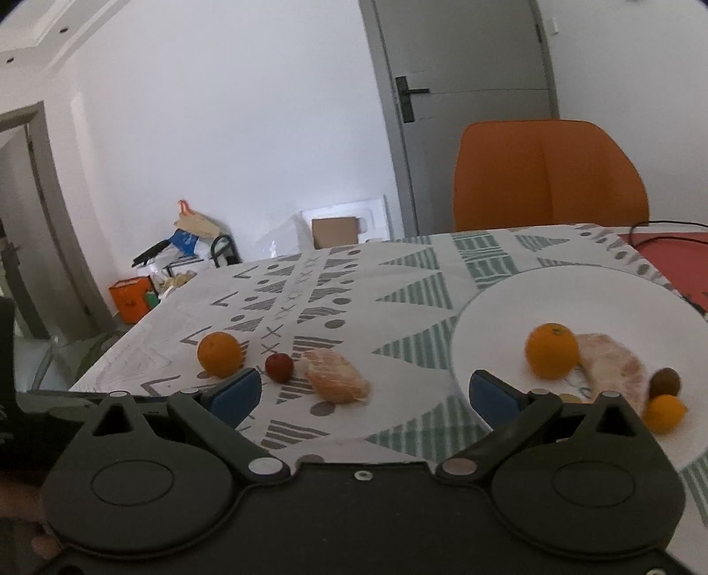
**Question:** Between the white plate at column 620, row 301 and the spot at pixel column 474, row 291, how far is it (millimetres)?
**Answer:** Straight line: 144 mm.

**Question:** Is the gap between the camera and the white plate at column 620, row 301 smaller than 500 mm? (Y/N)
**Answer:** Y

**Question:** Is the spot at pixel column 182, row 47 farther from the camera than the spot at pixel column 364, row 266? (Y/N)
**Answer:** Y

**Question:** Work out which of the spot at pixel column 474, row 291 and the spot at pixel column 604, row 417 is closer to the camera.
**Answer:** The spot at pixel column 604, row 417 is closer.

**Question:** If you stretched a string from the spot at pixel column 364, row 266 straight to the spot at pixel column 604, row 417, how long would it be (millimetres)?
**Answer:** approx 359 mm

**Question:** Of the two, the spot at pixel column 485, row 318 and the spot at pixel column 370, row 109, which one is farther back?
**Answer:** I'd go with the spot at pixel column 370, row 109.

